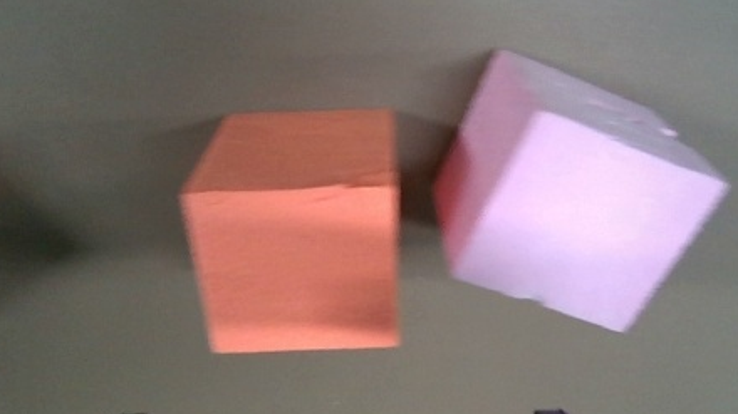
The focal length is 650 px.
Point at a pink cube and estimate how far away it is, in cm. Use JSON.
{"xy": [574, 198], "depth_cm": 18.3}
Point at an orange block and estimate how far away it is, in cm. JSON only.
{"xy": [291, 193], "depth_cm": 18.2}
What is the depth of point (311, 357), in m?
0.289
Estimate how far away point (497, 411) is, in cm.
30.6
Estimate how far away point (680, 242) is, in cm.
19.0
